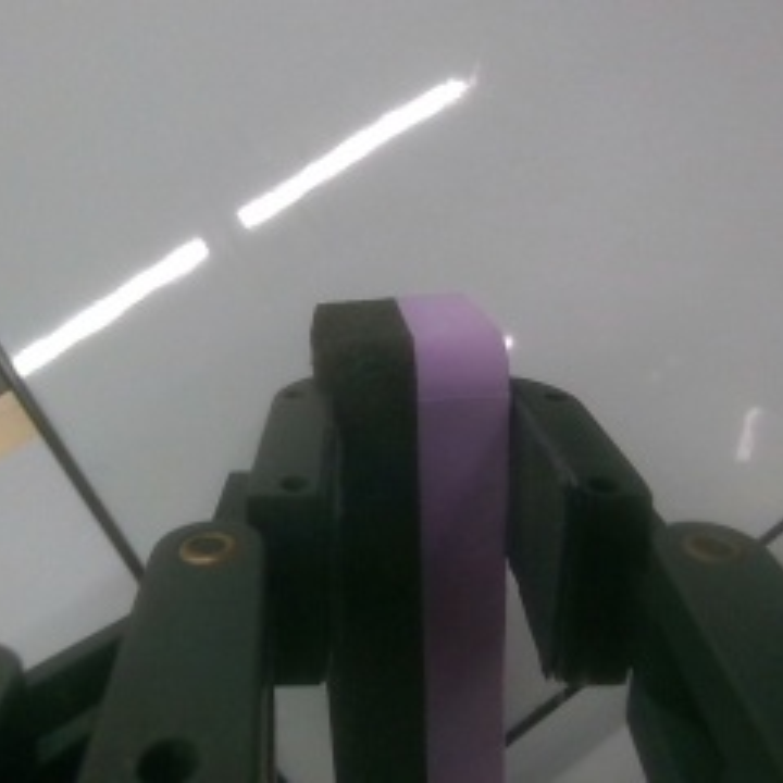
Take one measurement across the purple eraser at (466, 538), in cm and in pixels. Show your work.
True span: about 1.1 cm
Endpoints: (423, 541), (505, 536)
Span in pixels = sqrt((505 - 423)^2 + (541 - 536)^2) = 82 px
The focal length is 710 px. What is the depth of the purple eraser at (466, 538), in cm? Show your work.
Depth = focal length * true span / span in pixels = 710 * 1.1 / 82 = 9.5 cm
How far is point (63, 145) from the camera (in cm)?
17.6
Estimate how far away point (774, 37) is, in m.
0.207
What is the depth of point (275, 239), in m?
0.181
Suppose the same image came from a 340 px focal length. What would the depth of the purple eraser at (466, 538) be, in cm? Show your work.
Depth = focal length * true span / span in pixels = 340 * 1.1 / 82 = 4.6 cm
